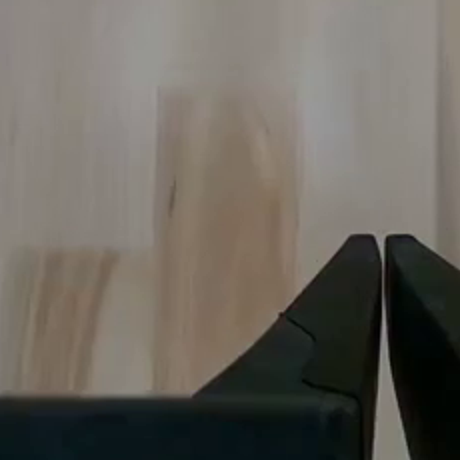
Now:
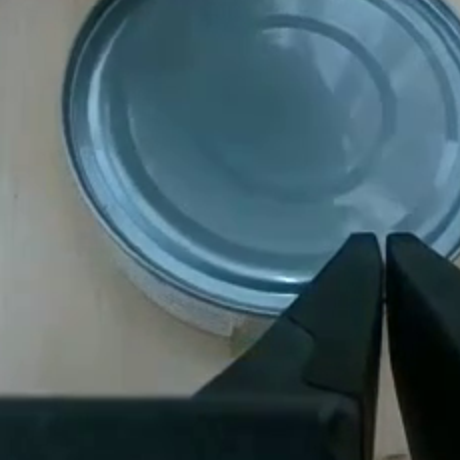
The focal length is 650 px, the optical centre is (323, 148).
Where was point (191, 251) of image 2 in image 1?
out of view
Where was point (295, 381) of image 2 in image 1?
on the gripper
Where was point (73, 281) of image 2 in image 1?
out of view
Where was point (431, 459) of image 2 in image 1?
on the gripper
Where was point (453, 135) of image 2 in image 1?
out of view
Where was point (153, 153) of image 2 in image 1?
out of view
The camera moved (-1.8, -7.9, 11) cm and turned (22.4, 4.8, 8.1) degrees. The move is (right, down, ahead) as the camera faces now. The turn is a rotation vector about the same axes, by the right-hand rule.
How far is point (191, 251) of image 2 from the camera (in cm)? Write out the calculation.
In image 1: out of view, so can't triangulate
Estimated depth ≈ 10.8 cm
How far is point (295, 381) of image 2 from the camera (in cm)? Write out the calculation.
In image 1: it moves with the camera, so can't triangulate
Estimated depth ≈ 6.0 cm
